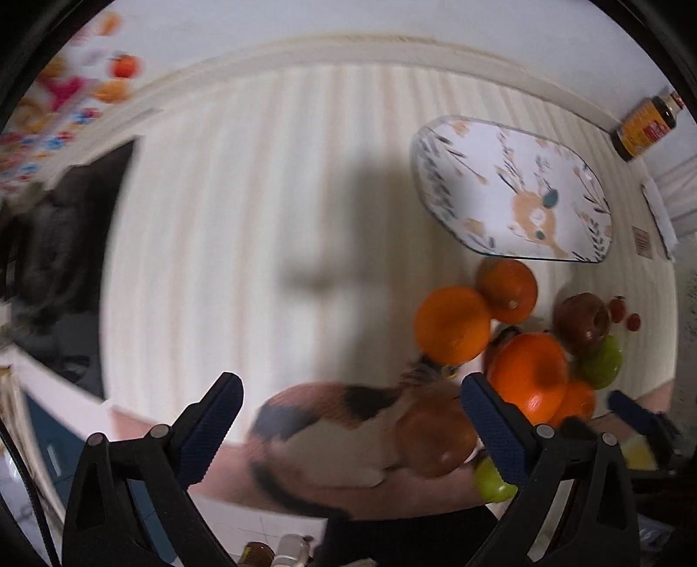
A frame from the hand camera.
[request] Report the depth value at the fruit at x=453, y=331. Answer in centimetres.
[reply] 18.1
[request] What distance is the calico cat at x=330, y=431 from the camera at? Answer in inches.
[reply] 8.7
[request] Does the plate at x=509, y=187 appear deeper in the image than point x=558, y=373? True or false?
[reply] True
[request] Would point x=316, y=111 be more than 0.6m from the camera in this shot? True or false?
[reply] False
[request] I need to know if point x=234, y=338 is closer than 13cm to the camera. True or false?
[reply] False
